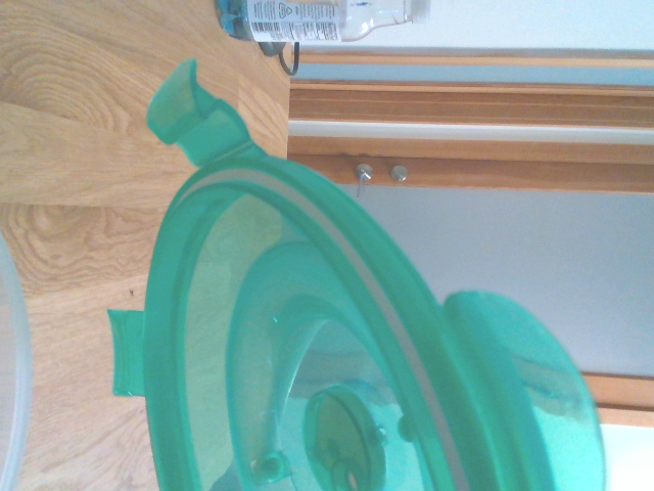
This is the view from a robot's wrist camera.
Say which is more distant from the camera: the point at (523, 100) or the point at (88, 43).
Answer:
The point at (523, 100)
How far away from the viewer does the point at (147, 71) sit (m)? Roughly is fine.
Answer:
0.5m
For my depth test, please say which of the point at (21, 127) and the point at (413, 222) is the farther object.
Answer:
The point at (413, 222)
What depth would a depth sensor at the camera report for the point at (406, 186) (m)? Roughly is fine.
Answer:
3.1m
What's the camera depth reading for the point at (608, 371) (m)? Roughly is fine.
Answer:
3.0m
